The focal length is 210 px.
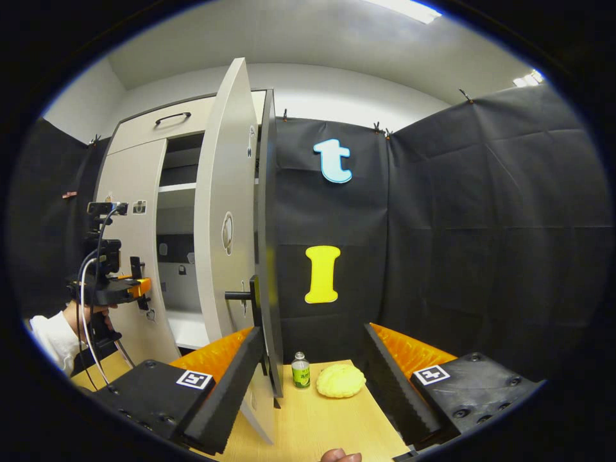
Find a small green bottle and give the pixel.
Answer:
[300,370]

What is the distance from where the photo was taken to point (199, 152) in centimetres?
24.7

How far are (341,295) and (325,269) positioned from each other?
0.276 feet

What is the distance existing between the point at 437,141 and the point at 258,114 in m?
0.396

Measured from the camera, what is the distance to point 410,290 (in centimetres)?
40.1

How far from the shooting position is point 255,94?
7.73 inches

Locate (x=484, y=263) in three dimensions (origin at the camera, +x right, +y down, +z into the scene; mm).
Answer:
(305, 61, 253)

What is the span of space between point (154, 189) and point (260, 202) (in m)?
0.132

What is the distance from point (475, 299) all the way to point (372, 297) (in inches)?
10.09

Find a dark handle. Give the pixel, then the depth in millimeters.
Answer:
[174, 117], 181 millimeters

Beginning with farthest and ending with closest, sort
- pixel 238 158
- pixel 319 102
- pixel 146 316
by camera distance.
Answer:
pixel 319 102
pixel 146 316
pixel 238 158

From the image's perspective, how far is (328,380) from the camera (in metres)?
0.241

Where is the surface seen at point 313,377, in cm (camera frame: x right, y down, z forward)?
(0.9, 29.6, 27.8)

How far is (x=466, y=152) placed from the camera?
28.8 cm

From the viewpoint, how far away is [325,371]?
268 mm

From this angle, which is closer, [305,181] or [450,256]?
[450,256]

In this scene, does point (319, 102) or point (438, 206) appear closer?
point (438, 206)

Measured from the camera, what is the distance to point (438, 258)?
1.155 ft

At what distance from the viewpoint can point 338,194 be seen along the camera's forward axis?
18.67 inches
